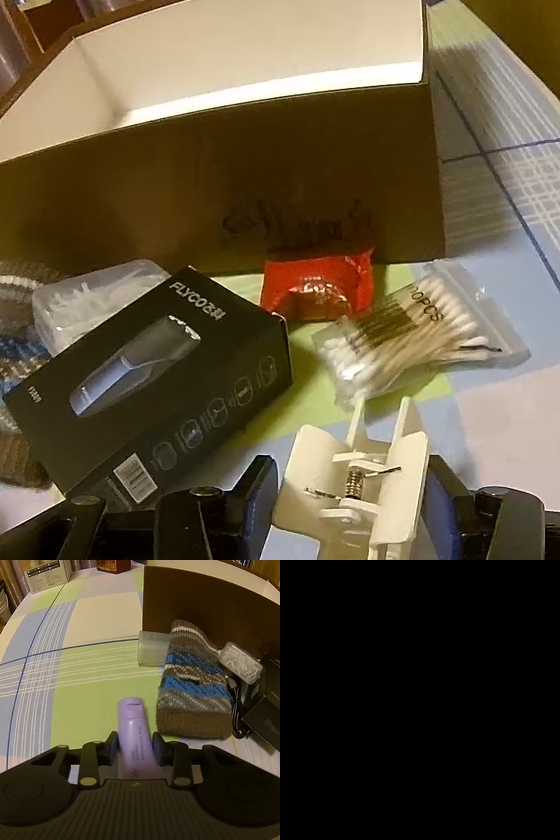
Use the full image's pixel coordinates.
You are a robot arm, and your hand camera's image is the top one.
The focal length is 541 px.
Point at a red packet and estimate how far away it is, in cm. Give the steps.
Position in the image: (317, 284)
Edge pixels: (259, 297), (373, 278)
Size in the image = √((373 - 259)² + (297 - 278)²) = 116 px
Actual size ≈ 6.3 cm
Depth = focal length · actual size / size in the image = 541 · 6.3 / 116 = 29.4 cm
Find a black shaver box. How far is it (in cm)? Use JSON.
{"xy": [154, 387], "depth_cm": 22.6}
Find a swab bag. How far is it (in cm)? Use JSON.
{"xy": [412, 337], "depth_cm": 25.0}
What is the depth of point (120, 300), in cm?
28.9
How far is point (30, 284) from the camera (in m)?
0.307
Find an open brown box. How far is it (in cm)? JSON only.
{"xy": [204, 186], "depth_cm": 27.1}
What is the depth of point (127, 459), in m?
0.209
